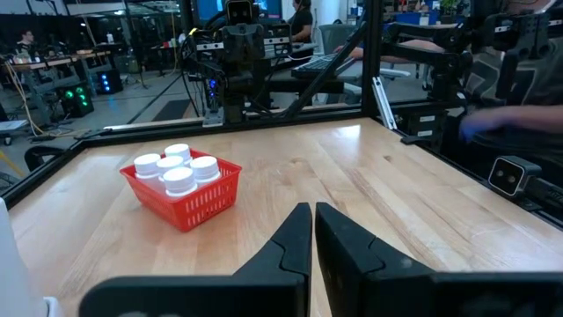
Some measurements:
[request] The smooth round cap @ 179,176: how wide?
[reply] 3.5 centimetres
